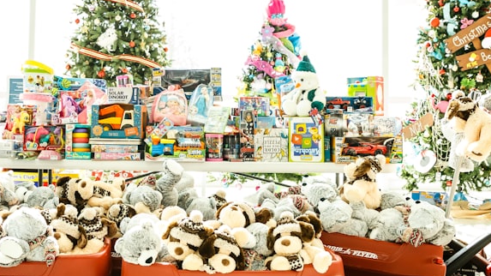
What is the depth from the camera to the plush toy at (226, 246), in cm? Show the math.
Edges: (226, 225), (226, 273)
Actual span parallel to the image plane: about 16.3 cm
Span in the image = 273 - 225 = 48 px
Focal length: about 570 px
Depth = focal length * actual span / span in the image = 570 * 16.3 / 48 = 193.6 cm
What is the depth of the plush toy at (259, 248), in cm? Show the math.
Edges: (260, 221), (257, 270)
Actual span parallel to the image plane: about 17.2 cm
Span in the image = sqrt((260 - 257)^2 + (270 - 221)^2) = 49 px
Depth = focal length * actual span / span in the image = 570 * 17.2 / 49 = 200.1 cm
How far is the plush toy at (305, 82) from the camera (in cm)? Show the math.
Edges: (304, 55), (304, 116)
Actual span parallel to the image plane: about 34.4 cm
Span in the image = 116 - 55 = 61 px
Depth = focal length * actual span / span in the image = 570 * 34.4 / 61 = 321.4 cm
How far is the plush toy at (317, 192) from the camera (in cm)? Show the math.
Edges: (301, 192), (337, 192)
Actual span parallel to the image plane: about 16.3 cm
Span in the image = 337 - 301 = 36 px
Depth = focal length * actual span / span in the image = 570 * 16.3 / 36 = 258.1 cm
